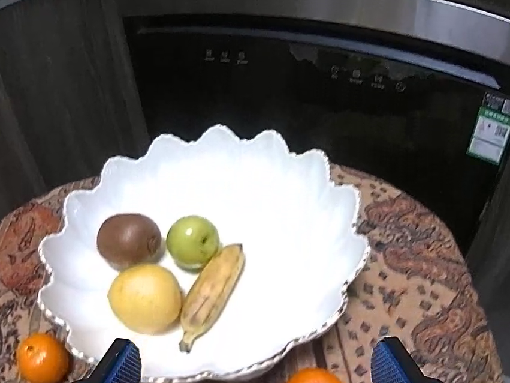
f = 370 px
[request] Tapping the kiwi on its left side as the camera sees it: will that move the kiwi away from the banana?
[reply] no
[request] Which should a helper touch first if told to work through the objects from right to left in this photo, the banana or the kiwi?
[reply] the banana
